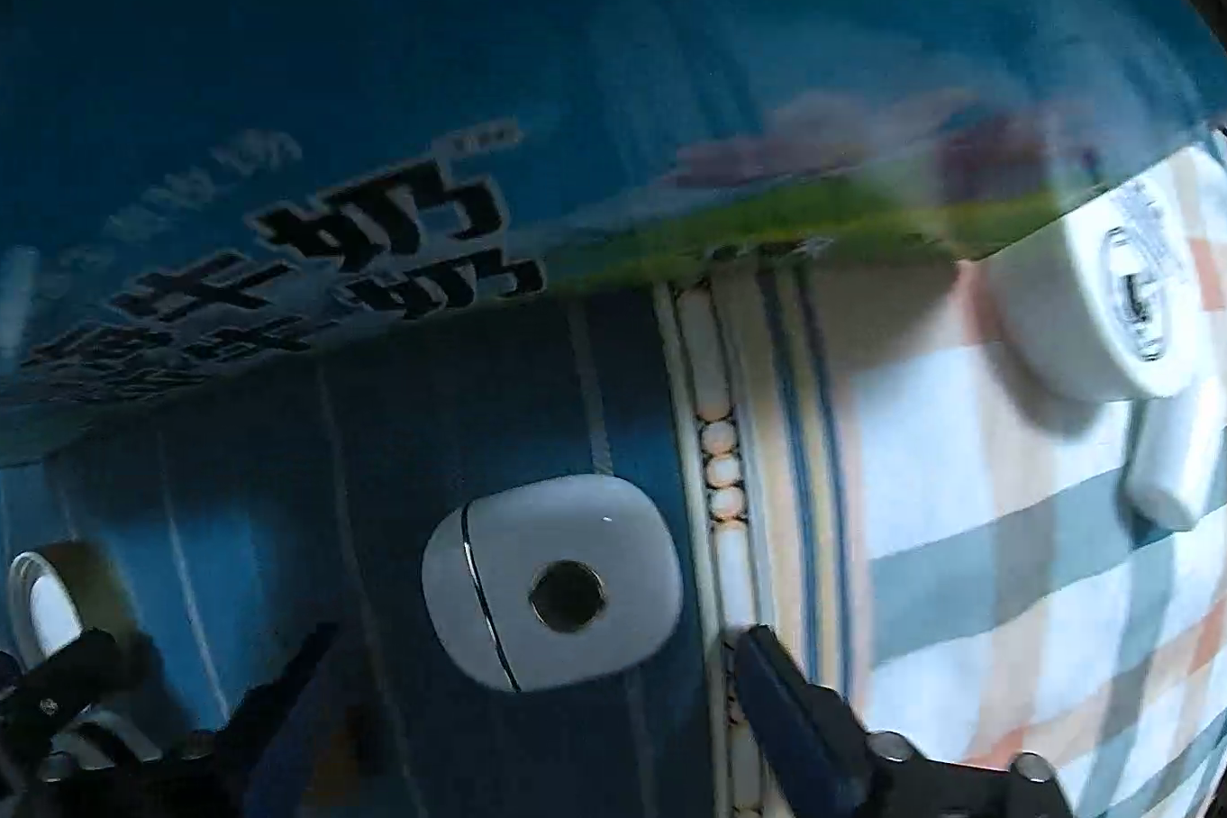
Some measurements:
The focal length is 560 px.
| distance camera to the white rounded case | 0.117 metres |
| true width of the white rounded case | 0.055 metres |
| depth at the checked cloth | 0.096 metres |
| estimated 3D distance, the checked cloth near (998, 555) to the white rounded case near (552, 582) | 0.106 metres |
